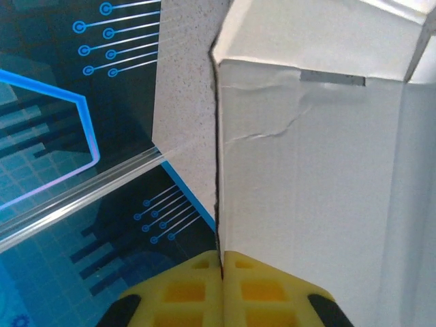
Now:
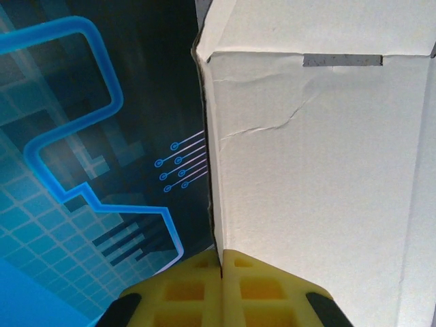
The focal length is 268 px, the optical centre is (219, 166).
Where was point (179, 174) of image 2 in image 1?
[107, 55]
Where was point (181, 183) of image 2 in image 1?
[108, 69]
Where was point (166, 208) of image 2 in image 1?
[83, 98]
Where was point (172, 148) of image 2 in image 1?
[101, 11]
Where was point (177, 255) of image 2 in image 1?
[91, 160]
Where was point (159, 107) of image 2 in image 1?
out of view
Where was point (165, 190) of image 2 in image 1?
[84, 72]
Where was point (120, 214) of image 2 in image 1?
[13, 88]
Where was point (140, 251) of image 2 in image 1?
[42, 146]
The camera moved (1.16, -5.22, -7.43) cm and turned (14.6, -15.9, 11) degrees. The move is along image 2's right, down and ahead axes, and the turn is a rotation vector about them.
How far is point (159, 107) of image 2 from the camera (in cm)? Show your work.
In image 1: out of view, so can't triangulate
Estimated depth ≈ 43.4 cm
